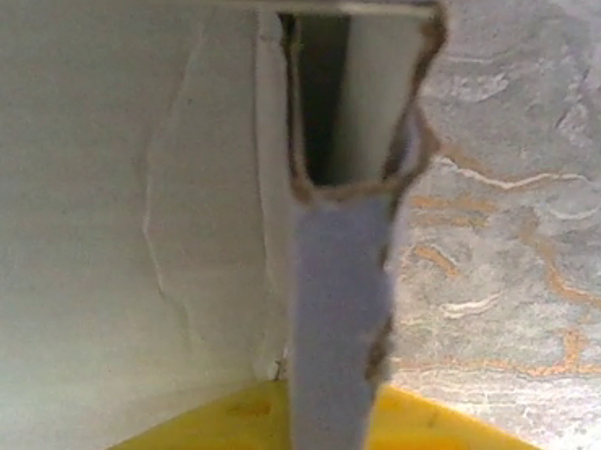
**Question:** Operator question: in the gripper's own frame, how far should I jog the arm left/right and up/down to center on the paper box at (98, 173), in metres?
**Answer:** left: 0.031 metres, then up: 0.033 metres

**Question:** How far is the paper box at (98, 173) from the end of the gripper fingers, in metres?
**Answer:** 0.046 metres

